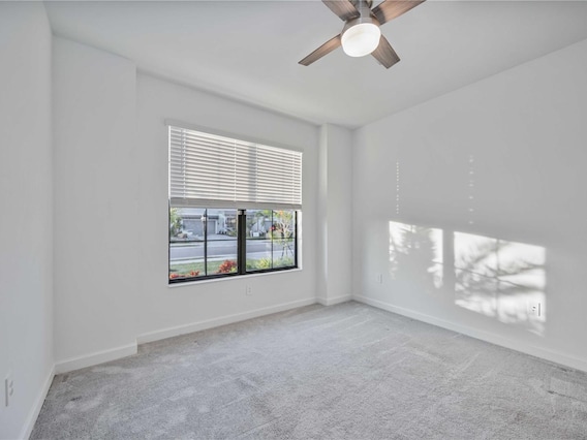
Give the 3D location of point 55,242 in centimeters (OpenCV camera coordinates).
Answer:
(-191, 18, 241)

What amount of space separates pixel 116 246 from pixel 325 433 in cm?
223

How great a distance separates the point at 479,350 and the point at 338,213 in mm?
2372

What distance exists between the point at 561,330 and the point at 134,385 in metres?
3.51

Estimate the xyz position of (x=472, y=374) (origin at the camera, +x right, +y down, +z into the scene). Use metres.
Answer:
(1.44, 1.24, 2.38)

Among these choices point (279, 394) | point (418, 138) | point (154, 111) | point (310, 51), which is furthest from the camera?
point (418, 138)

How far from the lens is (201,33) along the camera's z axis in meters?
2.33

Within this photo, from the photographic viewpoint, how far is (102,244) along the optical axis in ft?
8.51

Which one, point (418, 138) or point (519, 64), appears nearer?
point (519, 64)

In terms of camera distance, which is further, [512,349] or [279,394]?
[512,349]

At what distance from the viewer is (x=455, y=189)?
10.9 ft

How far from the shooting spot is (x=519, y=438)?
1.68 metres

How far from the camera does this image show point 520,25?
221 cm

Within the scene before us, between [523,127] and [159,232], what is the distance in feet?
12.1

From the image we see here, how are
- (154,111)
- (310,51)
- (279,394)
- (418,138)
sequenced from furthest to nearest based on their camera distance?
(418,138) > (154,111) > (310,51) > (279,394)

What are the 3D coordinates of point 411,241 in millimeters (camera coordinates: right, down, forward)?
(1502, 267, 3752)

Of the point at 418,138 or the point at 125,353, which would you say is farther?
the point at 418,138

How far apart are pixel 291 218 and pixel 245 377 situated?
236 cm

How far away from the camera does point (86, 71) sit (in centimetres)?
252

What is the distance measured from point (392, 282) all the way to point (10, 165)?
3.87m

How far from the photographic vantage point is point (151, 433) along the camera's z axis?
5.68 feet

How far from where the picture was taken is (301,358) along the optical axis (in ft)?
8.66

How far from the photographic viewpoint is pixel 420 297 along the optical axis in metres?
3.65
